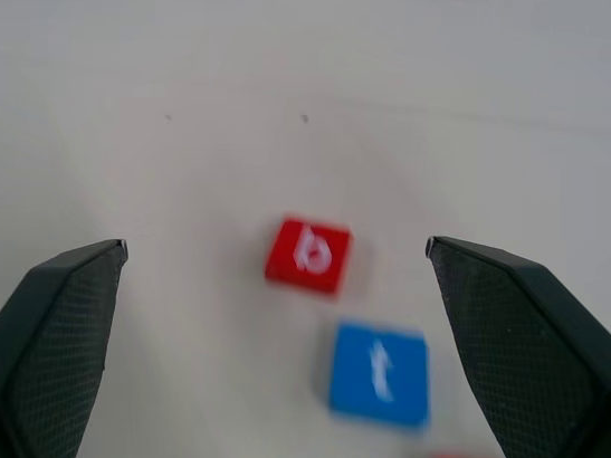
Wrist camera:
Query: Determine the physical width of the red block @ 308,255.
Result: Roughly 1.3 inches
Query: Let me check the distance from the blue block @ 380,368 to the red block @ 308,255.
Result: Roughly 2.2 inches
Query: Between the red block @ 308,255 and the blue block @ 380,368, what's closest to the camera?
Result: The blue block
